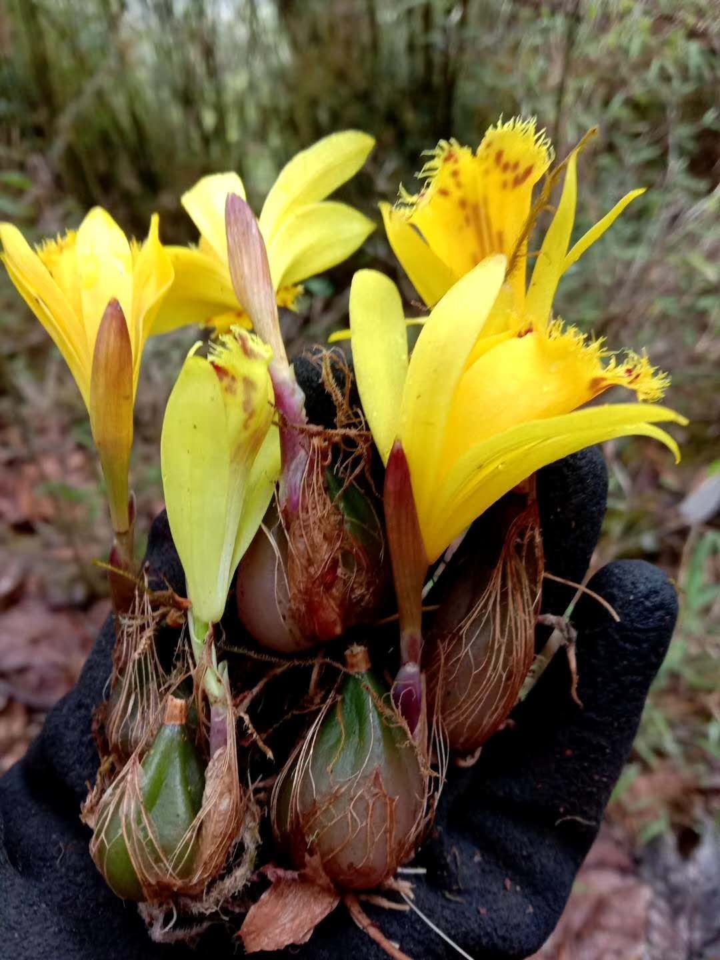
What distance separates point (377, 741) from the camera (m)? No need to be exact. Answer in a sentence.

Point (377, 741) lies at roughly 0.17 m from the camera.

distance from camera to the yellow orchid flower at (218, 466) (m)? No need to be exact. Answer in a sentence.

The yellow orchid flower at (218, 466) is at a depth of 0.16 m.

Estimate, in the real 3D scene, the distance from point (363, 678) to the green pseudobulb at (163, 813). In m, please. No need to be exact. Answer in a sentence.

In the real scene, point (363, 678) and the green pseudobulb at (163, 813) are separated by 0.04 m, point to point.

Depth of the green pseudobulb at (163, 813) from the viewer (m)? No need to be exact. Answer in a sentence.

The green pseudobulb at (163, 813) sits 0.16 m from the camera.

